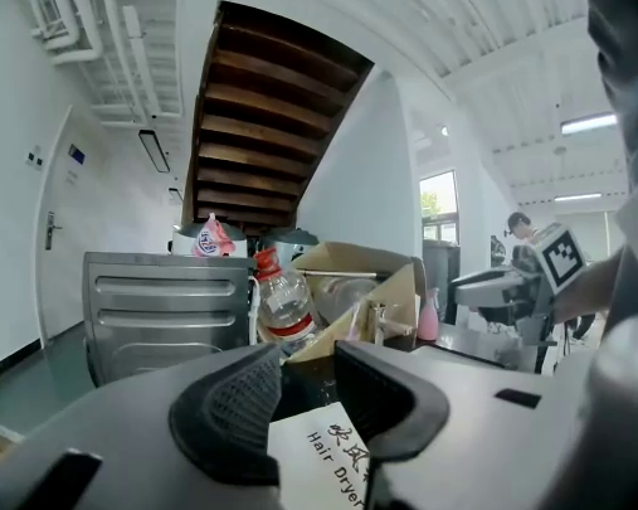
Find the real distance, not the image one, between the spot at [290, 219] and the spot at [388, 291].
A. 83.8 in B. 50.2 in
A.

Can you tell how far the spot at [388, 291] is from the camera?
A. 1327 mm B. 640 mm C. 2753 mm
B.

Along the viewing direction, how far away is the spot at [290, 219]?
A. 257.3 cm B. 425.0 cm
A.

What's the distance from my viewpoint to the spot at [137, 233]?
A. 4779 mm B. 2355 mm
B.

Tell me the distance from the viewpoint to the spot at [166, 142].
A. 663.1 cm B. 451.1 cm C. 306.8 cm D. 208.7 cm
D.

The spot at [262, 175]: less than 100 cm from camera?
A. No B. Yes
A.

